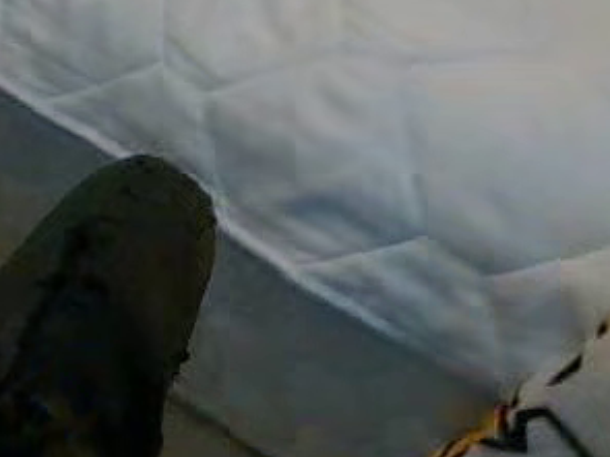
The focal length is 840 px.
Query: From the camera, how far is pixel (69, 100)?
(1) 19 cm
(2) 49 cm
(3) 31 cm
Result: (2) 49 cm
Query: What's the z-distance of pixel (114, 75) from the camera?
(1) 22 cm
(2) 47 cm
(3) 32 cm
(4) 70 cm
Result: (2) 47 cm
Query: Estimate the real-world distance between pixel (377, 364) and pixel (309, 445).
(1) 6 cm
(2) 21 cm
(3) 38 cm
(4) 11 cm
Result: (4) 11 cm
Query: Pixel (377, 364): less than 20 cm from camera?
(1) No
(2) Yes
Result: (1) No
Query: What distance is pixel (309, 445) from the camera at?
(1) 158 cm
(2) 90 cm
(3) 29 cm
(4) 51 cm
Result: (4) 51 cm
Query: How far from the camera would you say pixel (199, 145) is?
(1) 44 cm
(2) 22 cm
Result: (1) 44 cm
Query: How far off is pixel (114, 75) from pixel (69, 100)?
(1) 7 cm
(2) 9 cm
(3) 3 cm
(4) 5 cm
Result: (3) 3 cm
